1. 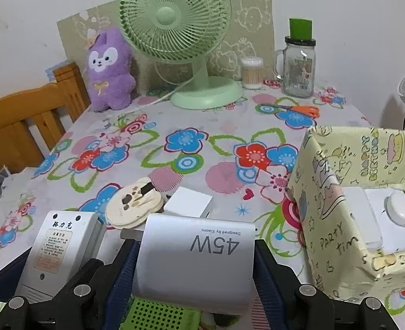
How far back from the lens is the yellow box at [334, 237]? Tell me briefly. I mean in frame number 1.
That's 14.4 cm.

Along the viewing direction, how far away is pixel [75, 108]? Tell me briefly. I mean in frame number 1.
Approximately 62.1 cm.

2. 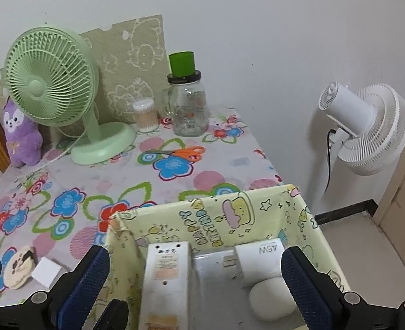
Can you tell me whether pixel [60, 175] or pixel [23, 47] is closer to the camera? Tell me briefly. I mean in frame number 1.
Closer: pixel [60, 175]

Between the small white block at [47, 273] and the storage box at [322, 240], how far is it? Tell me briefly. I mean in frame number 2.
Somewhere around 32.9 cm.

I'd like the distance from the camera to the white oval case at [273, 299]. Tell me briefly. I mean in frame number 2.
The depth is 19.9 cm.

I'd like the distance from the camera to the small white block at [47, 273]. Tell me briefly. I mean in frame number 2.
Somewhere near 23.9 cm.

